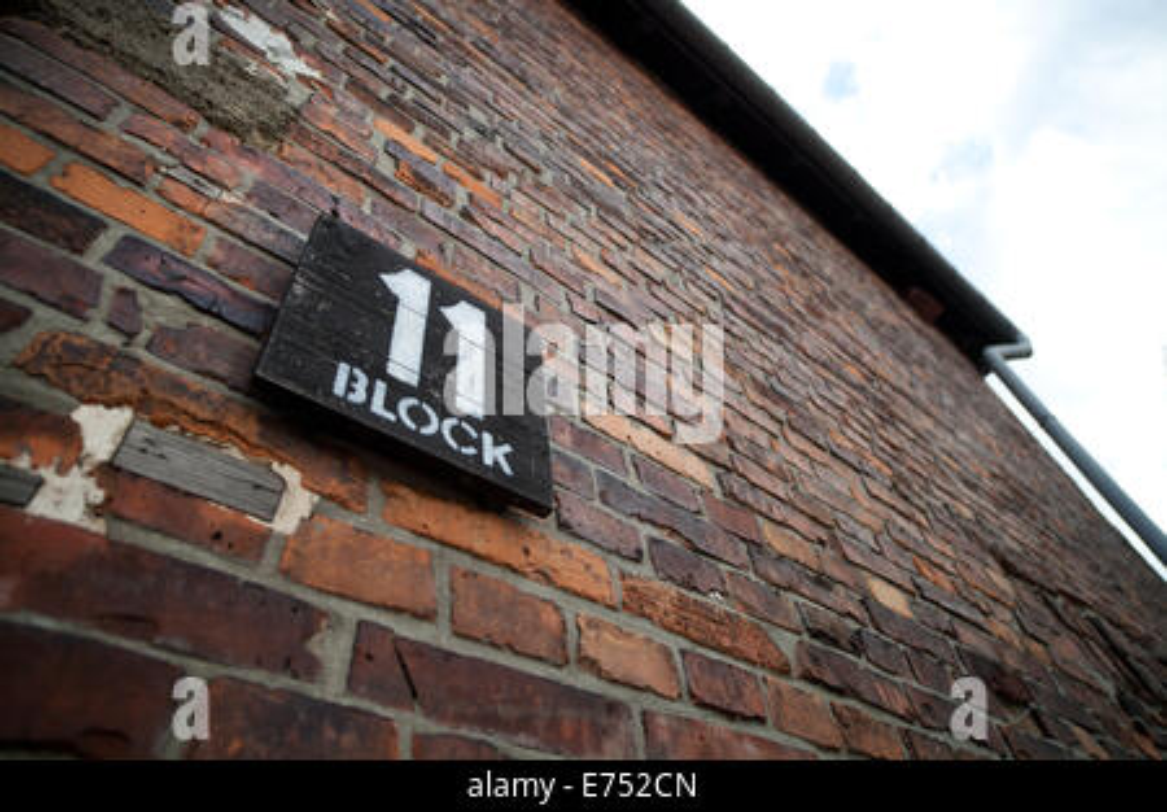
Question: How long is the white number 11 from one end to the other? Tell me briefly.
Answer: The estimated length of the white number 11 is 0.14 m.

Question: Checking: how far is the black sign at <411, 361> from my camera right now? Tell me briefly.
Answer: The black sign at <411, 361> sits 0.54 m from the camera.

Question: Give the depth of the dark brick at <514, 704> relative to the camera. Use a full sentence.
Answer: The dark brick at <514, 704> has a depth from the camera of 0.47 m.

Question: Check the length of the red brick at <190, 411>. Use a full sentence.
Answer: At full length, the red brick at <190, 411> measures close to 0.24 m.

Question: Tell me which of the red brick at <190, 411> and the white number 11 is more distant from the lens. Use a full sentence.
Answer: Of the red brick at <190, 411> and the white number 11, the one farther from the camera is the white number 11.

